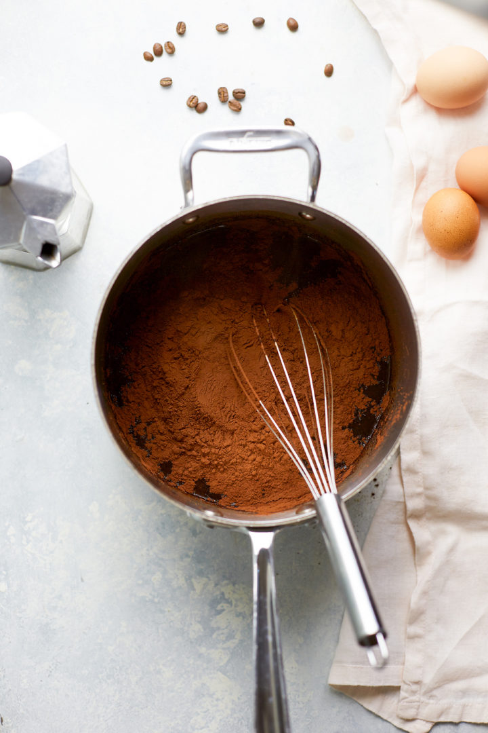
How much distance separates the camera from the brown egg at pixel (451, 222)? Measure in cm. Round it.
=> 57 centimeters
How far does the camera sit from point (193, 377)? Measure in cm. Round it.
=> 55 centimeters
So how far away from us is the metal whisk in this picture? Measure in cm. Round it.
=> 54 centimeters
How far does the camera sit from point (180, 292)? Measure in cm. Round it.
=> 56 centimeters
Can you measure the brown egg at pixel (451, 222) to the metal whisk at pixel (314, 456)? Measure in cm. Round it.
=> 19 centimeters
